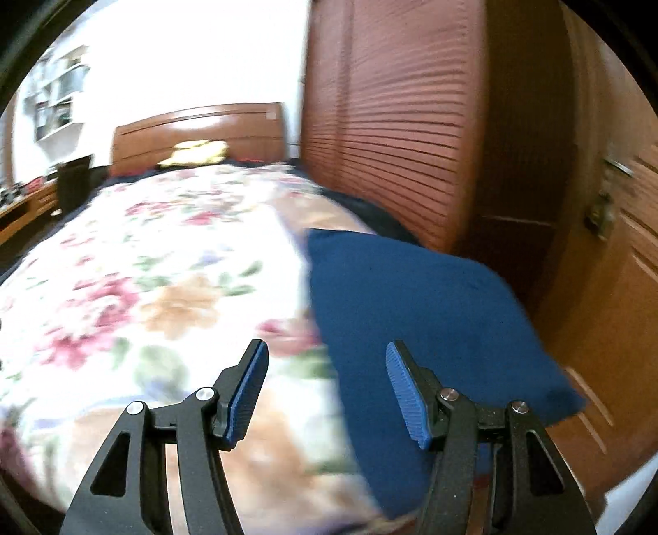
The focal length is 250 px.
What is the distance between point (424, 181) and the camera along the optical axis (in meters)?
0.517

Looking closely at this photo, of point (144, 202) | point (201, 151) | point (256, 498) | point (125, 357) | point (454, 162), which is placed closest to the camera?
point (256, 498)

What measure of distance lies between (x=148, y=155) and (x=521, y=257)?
7.131 ft

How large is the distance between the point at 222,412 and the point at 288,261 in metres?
0.355

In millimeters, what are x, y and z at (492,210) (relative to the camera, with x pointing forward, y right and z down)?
(449, 335, -147)

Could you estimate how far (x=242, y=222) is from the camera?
58.5 cm

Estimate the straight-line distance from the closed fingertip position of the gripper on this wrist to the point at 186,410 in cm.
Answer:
7.9

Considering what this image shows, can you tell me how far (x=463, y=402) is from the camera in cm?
6.8

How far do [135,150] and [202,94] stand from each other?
0.639 metres

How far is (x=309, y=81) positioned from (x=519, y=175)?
1.379 metres

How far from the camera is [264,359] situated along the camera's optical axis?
0.106 meters

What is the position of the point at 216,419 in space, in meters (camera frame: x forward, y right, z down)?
(0.065, -0.034, 0.041)

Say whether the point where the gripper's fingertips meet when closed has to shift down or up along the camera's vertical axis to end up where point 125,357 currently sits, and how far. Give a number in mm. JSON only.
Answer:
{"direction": "down", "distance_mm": 50}

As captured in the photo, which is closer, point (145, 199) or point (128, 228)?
point (128, 228)

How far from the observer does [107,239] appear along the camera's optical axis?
0.529 metres

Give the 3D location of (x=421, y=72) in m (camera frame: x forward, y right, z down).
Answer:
(0.417, 0.208, -0.472)

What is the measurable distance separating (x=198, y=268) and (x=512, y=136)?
65.7 centimetres

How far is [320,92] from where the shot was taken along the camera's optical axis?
1087 mm

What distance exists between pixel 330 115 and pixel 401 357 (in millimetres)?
1178

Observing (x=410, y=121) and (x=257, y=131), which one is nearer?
(x=410, y=121)

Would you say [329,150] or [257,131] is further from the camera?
[257,131]

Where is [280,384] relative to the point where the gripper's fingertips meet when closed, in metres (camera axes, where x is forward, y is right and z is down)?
(0.097, -0.046, 0.058)

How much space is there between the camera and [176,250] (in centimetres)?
46.5

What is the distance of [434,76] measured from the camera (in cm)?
38.7

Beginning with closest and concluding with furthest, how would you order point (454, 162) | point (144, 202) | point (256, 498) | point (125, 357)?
point (256, 498) → point (125, 357) → point (454, 162) → point (144, 202)

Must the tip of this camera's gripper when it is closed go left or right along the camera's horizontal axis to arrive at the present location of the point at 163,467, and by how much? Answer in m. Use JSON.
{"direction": "left", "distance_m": 0.051}

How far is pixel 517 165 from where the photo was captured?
0.406 metres
